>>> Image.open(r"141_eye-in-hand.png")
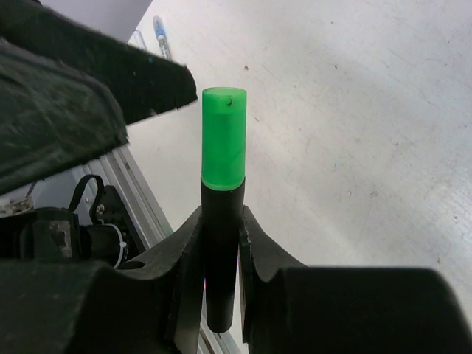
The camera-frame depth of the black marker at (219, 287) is 13 cm.
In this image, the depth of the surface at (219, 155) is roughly 10 cm.
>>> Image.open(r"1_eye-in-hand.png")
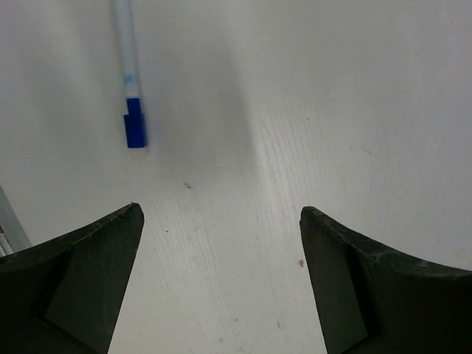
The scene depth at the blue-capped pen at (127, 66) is 19 cm.
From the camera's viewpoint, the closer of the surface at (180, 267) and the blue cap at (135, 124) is the blue cap at (135, 124).
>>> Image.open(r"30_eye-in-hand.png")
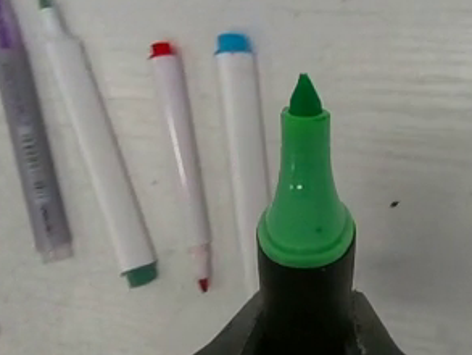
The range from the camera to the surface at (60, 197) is 26 cm.
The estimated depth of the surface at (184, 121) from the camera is 23 cm.
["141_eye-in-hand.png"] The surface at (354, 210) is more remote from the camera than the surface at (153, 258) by 17 cm.
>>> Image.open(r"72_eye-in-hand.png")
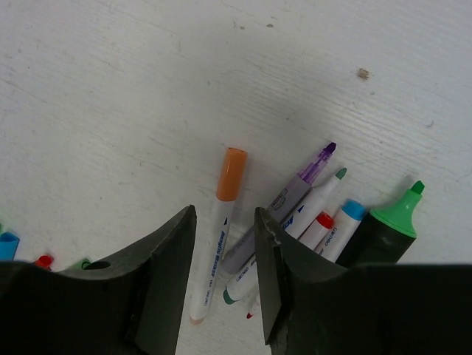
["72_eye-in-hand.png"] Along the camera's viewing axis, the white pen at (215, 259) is 19 cm out.
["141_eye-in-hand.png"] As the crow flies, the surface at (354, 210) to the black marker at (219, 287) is 17 cm.
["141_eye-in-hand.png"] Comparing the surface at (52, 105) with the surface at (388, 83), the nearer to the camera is the surface at (52, 105).
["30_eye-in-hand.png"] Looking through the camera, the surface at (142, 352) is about 25 cm away.
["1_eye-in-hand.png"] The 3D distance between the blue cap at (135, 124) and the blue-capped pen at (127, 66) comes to 4 cm.
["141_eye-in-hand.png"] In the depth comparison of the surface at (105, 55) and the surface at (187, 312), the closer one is the surface at (187, 312).
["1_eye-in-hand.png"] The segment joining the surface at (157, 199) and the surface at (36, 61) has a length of 12 cm.
